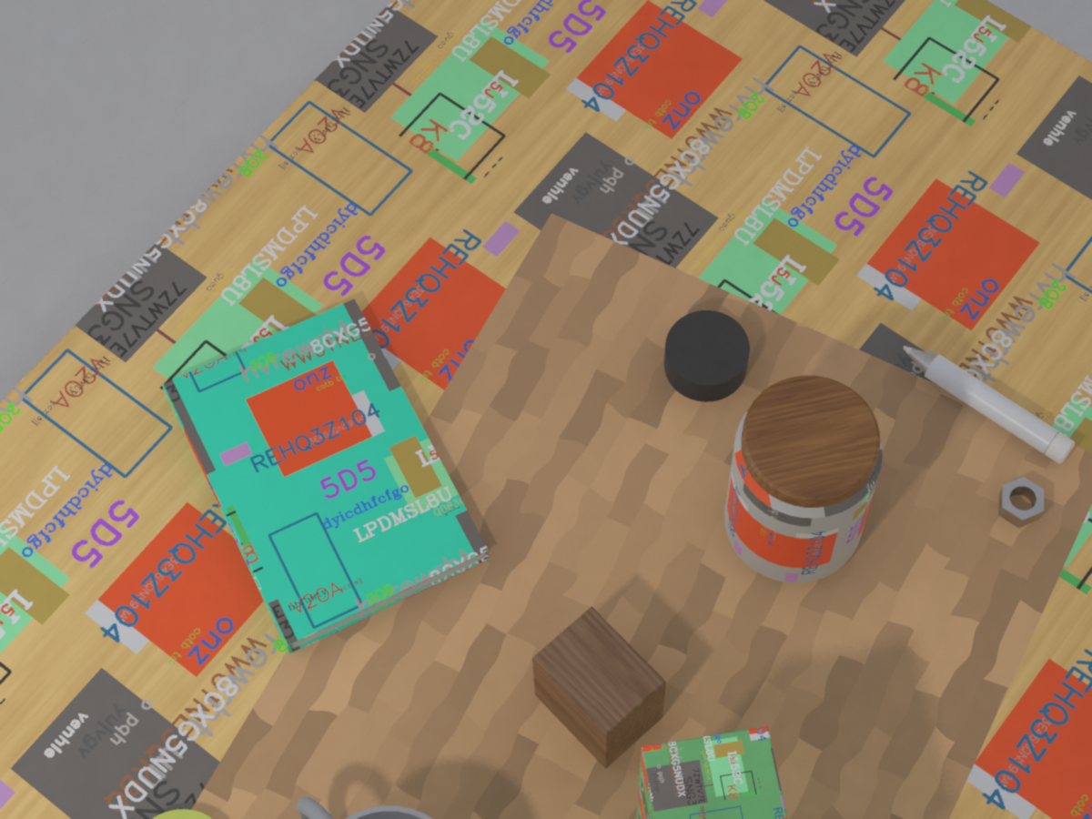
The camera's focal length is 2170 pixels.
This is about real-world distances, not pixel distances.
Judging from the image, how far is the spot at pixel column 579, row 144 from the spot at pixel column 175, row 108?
About 4 ft
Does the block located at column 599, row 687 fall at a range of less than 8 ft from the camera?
Yep
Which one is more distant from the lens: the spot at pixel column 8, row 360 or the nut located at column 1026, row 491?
The spot at pixel column 8, row 360
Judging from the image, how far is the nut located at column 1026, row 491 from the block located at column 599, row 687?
About 1 ft
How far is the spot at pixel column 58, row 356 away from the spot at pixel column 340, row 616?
About 1 ft
